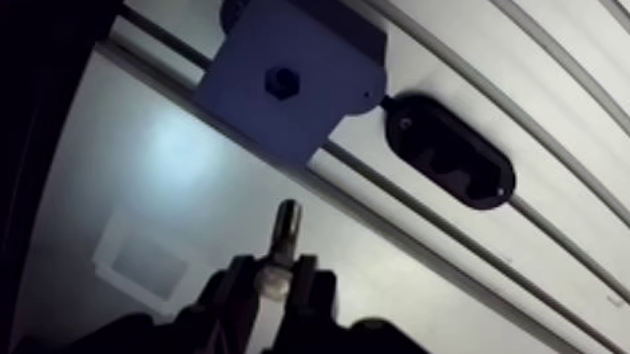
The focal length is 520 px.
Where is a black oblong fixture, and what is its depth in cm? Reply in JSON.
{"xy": [434, 140], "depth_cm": 31.4}
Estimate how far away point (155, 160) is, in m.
0.351
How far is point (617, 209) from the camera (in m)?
0.371
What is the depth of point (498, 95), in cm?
32.8
